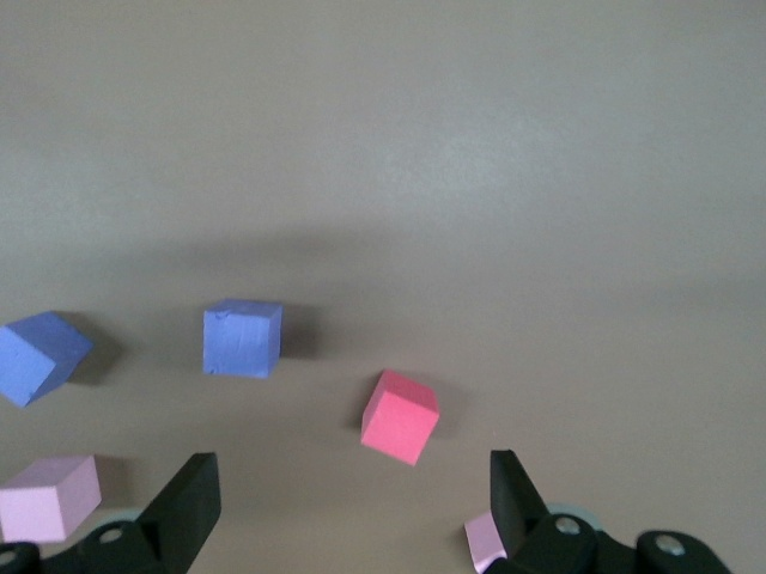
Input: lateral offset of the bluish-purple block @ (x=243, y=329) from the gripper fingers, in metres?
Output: left 0.118 metres
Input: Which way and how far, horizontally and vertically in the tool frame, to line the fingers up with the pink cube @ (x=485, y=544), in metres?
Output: right 0.120 metres; down 0.249 metres
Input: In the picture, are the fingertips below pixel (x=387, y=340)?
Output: yes
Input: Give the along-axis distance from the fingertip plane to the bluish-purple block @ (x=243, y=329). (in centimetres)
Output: 26.5 centimetres
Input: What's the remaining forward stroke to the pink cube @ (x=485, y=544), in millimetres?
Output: 298 millimetres
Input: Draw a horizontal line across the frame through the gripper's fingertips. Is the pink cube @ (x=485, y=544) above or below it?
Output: below
